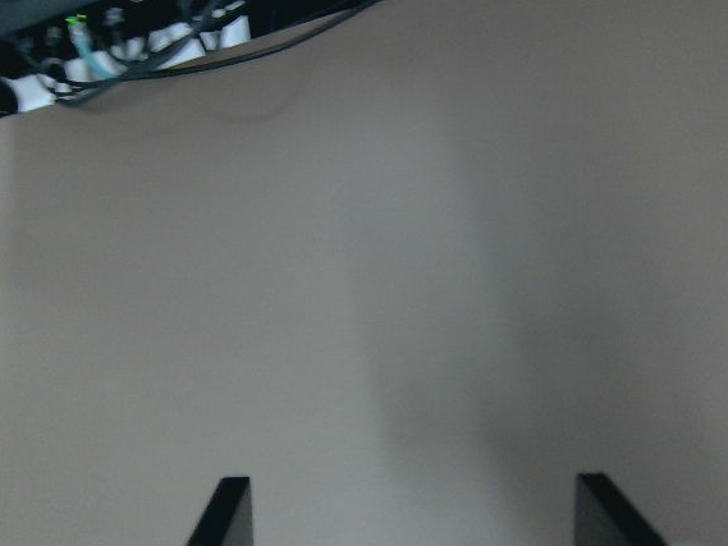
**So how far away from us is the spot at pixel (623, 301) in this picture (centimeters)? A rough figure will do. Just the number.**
37

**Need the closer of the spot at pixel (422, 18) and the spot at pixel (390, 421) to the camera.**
spot at pixel (390, 421)

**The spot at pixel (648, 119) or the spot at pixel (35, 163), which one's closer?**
spot at pixel (648, 119)

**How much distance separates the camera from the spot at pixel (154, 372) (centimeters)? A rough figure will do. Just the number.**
42

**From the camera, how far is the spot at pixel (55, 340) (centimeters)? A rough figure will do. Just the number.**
44

